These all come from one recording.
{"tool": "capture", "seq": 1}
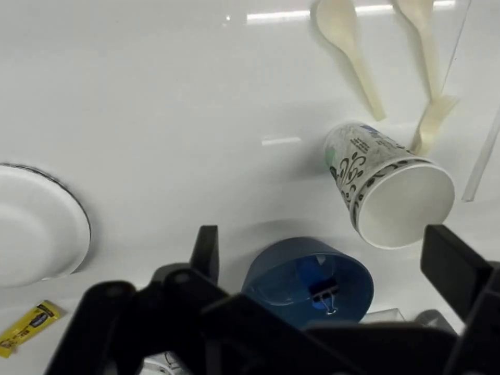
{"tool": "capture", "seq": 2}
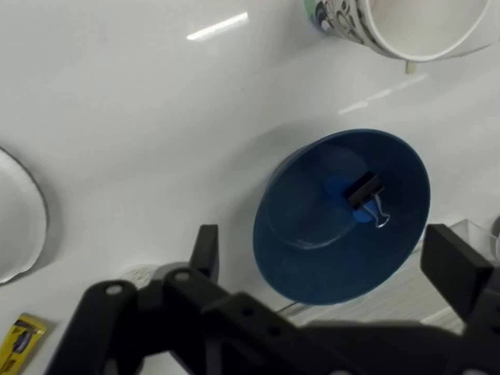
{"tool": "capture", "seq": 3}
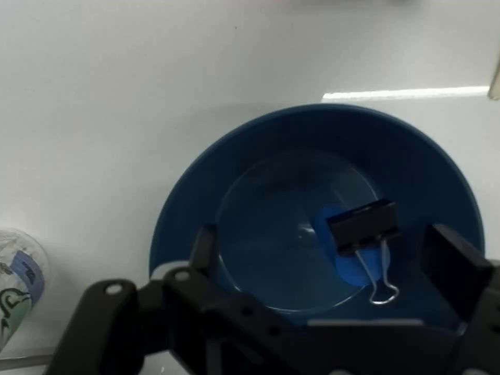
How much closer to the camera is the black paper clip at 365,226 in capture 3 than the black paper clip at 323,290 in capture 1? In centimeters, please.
25 centimeters
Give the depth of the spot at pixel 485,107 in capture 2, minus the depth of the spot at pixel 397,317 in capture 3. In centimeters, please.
18 centimeters
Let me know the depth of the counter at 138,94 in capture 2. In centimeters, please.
32 centimeters
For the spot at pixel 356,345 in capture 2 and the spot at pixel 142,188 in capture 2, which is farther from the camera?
the spot at pixel 142,188 in capture 2
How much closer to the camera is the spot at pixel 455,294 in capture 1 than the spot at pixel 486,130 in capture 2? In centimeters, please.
30 centimeters
